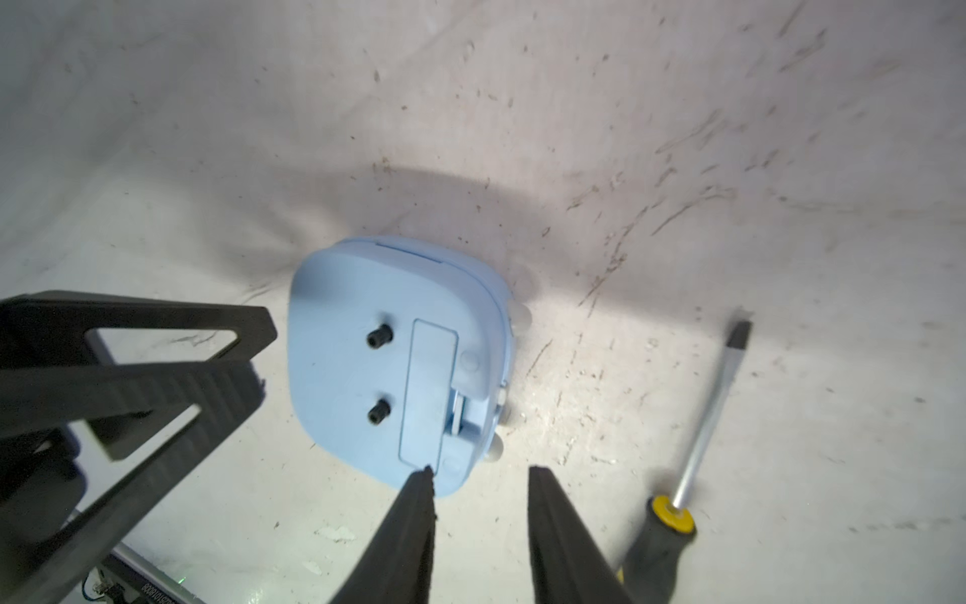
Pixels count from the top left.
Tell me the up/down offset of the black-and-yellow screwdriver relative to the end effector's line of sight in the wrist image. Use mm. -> 61 mm down.
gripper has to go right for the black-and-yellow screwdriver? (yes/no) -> Yes
